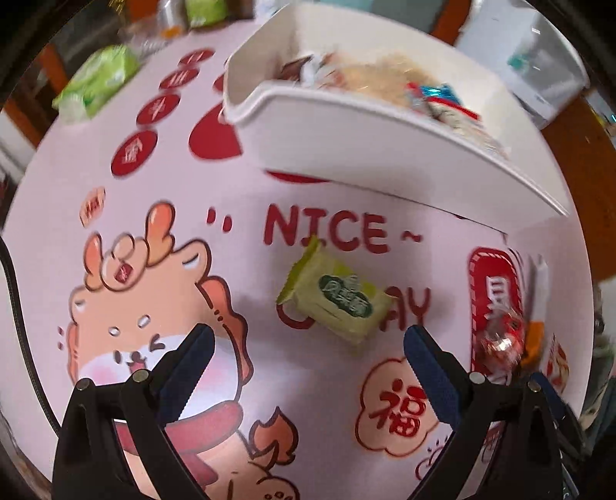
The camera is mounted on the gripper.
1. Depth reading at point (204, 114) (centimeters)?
Around 19.2 cm.
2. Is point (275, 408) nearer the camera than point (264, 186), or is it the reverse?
Point (275, 408).
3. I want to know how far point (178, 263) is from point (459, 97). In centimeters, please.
Around 43.0 cm.
